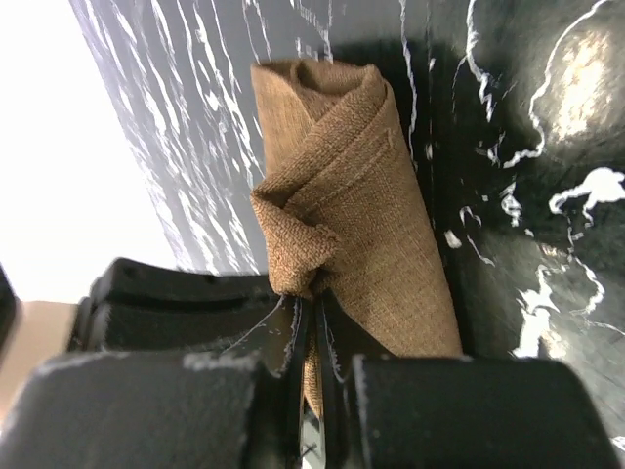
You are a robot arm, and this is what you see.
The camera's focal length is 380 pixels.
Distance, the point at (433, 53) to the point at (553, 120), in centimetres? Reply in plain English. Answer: The direct distance between the point at (433, 53) and the point at (553, 120) works out to 4.3 centimetres.
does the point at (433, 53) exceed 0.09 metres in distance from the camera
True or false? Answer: True
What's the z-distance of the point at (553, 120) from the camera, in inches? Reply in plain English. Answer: The range from the camera to the point at (553, 120) is 4.0 inches.
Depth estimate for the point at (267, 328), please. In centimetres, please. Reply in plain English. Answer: The distance between the lens and the point at (267, 328) is 9.4 centimetres.
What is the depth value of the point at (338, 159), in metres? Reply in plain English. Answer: From where the picture was taken, the point at (338, 159) is about 0.125 metres away.
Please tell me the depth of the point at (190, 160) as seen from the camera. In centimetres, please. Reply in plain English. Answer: The point at (190, 160) is at a depth of 37.7 centimetres.
